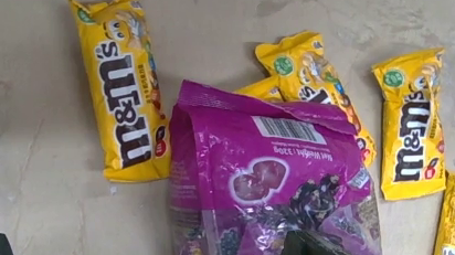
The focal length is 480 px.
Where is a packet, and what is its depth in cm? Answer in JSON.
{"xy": [112, 21], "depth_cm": 29.6}
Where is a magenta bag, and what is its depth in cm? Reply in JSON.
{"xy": [271, 179], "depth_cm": 26.9}
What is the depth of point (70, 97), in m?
0.31
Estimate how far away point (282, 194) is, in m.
0.27
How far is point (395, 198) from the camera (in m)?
0.40
